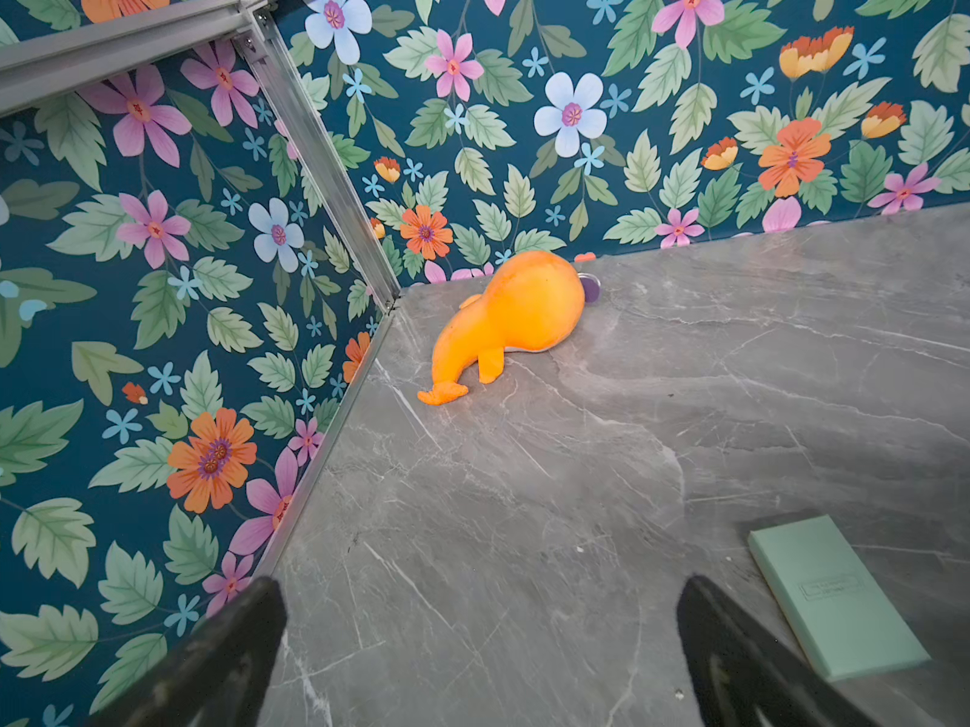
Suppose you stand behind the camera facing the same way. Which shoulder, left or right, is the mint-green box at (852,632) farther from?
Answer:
left
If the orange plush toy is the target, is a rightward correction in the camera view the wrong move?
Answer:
no
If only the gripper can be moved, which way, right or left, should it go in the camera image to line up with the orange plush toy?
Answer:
right
